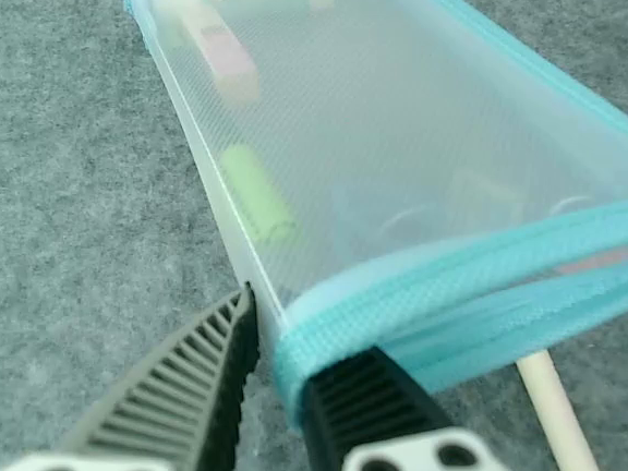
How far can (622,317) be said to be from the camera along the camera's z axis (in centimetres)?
17.2

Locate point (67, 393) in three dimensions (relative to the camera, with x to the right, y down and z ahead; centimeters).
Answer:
(-8.4, 5.3, 16.7)

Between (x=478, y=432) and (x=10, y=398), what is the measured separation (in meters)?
0.155

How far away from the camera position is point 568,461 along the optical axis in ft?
0.516

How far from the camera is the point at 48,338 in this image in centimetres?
17.3

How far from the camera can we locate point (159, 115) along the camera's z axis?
21.6cm

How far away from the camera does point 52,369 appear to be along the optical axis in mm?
170

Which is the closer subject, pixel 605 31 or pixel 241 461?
pixel 241 461

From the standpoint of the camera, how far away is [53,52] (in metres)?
0.227

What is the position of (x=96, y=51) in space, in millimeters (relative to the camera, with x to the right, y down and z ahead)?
(-101, -86, 230)

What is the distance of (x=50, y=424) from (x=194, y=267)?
7.0cm

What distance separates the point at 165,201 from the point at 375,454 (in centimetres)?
15.0

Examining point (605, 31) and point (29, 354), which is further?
point (605, 31)

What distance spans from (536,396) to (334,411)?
0.104 meters

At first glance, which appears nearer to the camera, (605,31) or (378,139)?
(378,139)

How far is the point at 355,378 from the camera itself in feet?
0.307

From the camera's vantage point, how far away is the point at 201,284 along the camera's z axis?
18.4 cm
